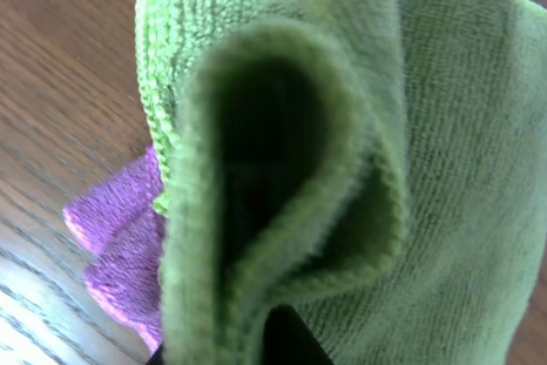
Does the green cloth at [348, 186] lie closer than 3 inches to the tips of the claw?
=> yes
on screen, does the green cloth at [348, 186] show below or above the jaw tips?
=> above
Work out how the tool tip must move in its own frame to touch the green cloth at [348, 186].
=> right: 1.1 inches / up: 1.2 inches / forward: 0.4 inches
